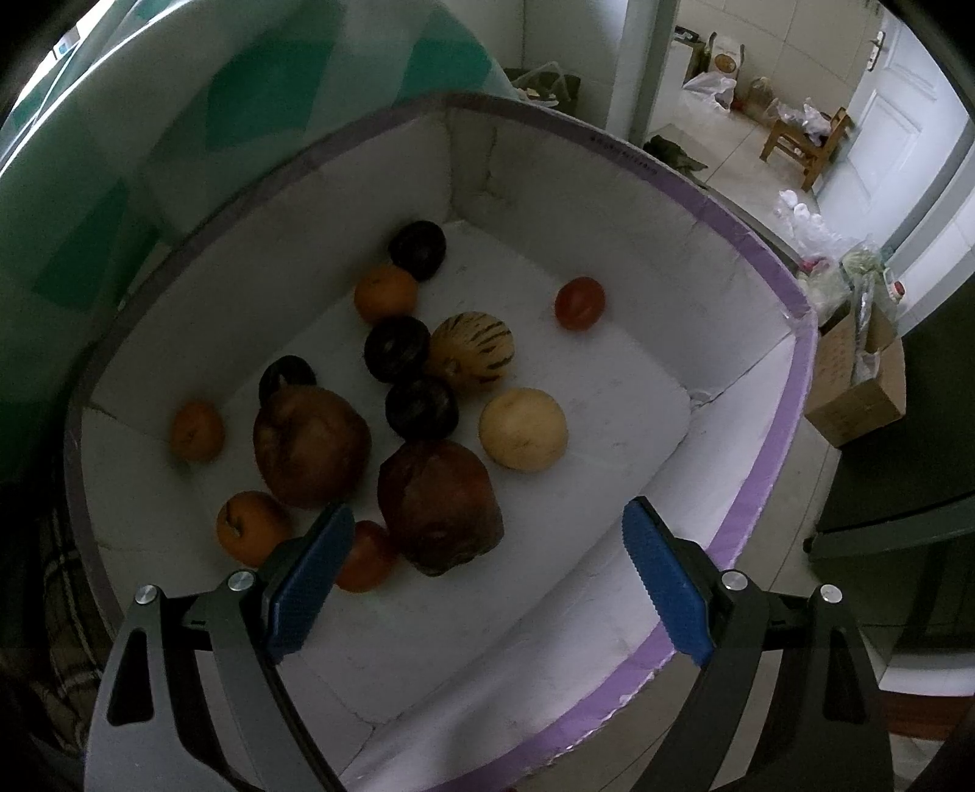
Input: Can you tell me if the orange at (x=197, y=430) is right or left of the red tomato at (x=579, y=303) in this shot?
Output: left
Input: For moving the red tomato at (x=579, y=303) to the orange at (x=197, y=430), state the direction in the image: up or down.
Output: down
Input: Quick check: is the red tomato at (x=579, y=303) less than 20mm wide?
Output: no
